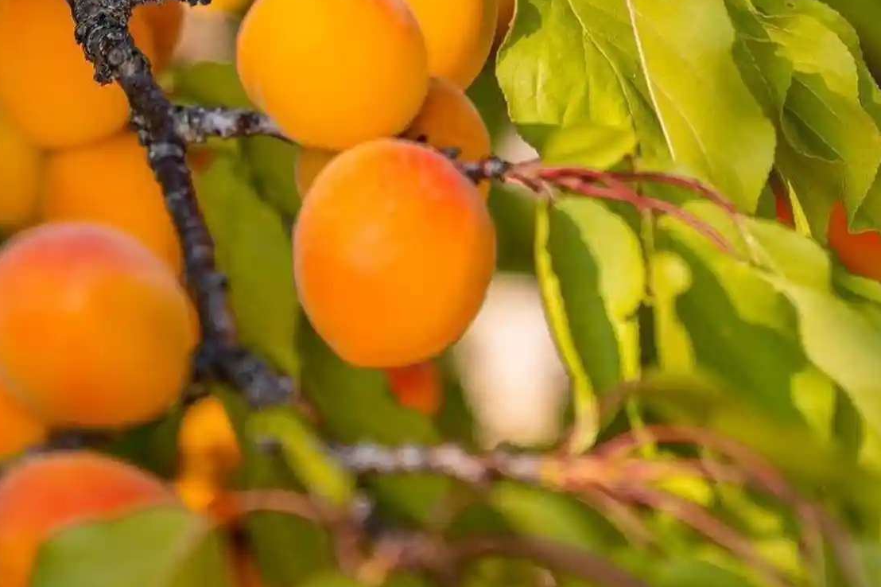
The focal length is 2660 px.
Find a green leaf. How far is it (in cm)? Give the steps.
Pixel: (591, 299)
Endpoints: (581, 197), (591, 445)
Apparent span = sqrt((591 - 581)^2 + (445 - 197)^2) = 248 px
Real span: about 5.0 cm
Depth = focal length * real span / apparent span = 2660 * 5.0 / 248 = 53.6 cm
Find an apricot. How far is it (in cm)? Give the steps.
Pixel: (391, 254)
Endpoints: (386, 367), (399, 140)
Apparent span = sqrt((399 - 386)^2 + (367 - 140)^2) = 227 px
Real span: about 4.6 cm
Depth = focal length * real span / apparent span = 2660 * 4.6 / 227 = 53.9 cm
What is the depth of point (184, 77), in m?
0.659
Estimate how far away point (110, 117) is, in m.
0.627
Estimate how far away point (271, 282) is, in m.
0.579
